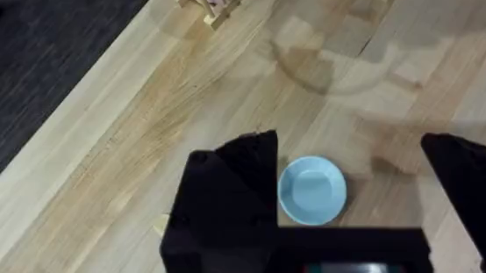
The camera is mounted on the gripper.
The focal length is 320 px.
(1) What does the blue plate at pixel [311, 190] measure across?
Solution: about 77 millimeters
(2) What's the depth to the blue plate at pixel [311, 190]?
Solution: about 376 millimeters
